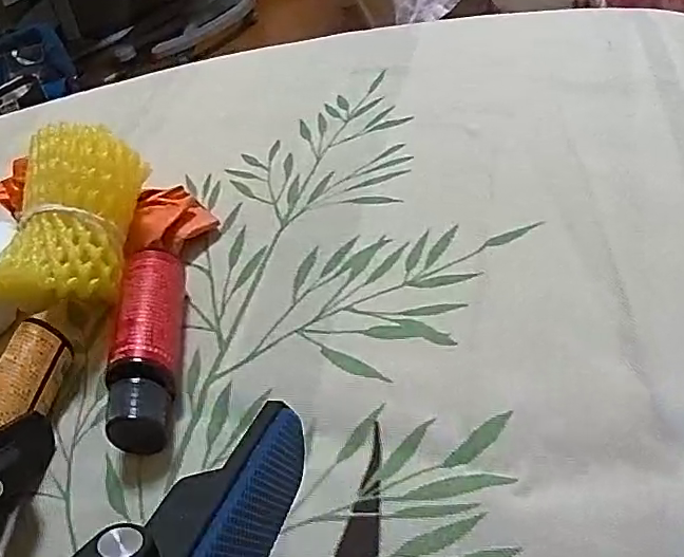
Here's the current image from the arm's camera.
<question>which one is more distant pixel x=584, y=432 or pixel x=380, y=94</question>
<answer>pixel x=380, y=94</answer>
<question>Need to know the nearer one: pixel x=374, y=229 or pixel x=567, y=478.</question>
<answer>pixel x=567, y=478</answer>
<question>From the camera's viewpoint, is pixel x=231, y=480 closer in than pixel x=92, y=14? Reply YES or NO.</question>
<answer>YES</answer>
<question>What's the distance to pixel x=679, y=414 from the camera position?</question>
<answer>15.0cm</answer>
